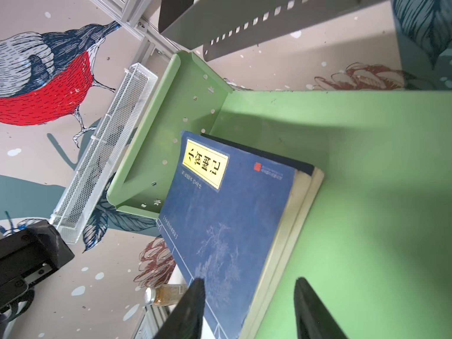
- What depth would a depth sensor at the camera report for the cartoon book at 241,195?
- Around 0.159 meters
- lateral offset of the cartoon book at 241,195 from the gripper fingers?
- Left 0.004 meters
